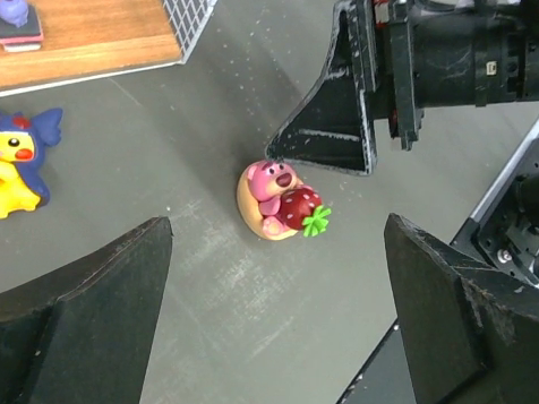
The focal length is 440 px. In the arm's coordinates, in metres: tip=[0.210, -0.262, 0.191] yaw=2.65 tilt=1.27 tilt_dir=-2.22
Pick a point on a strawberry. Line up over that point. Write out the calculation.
Strawberry: at (304, 212)
Spot straight below the gripper: (162, 283)
Error right in the image ≈ 0.081 m
Error up in the image ≈ 0.047 m
Image right, in the arm's axes = (cos(yaw), sin(yaw)) = (cos(2.65), sin(2.65)) = (-0.882, 0.472)
Image up, in the arm's axes = (-sin(yaw), cos(yaw)) = (-0.472, -0.882)
Move = error right × image right + error up × image up = 0.081 × (-0.882, 0.472) + 0.047 × (-0.472, -0.882) = (-0.094, -0.003) m
New position = tip + move = (0.210, -0.262) + (-0.094, -0.003) = (0.116, -0.265) m
Distance to move = √((-0.094)² + (-0.003)²) = 0.094 m
Lined up already (within 0.02 m)? 0.094 ≥ 0.02, so no
